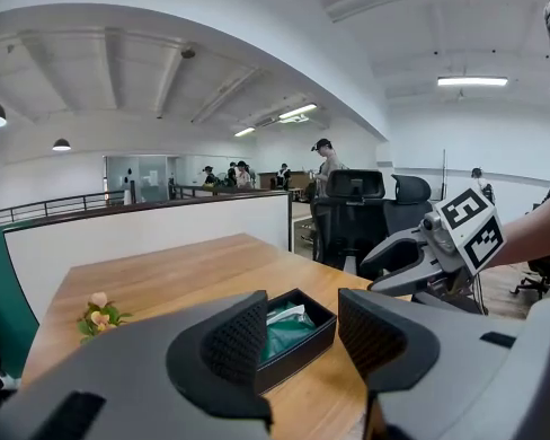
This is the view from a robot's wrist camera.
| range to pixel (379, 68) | 218 cm |
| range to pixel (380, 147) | 344 cm |
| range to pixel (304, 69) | 130 cm |
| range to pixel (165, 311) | 43 cm |
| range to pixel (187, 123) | 525 cm |
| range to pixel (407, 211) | 76 cm |
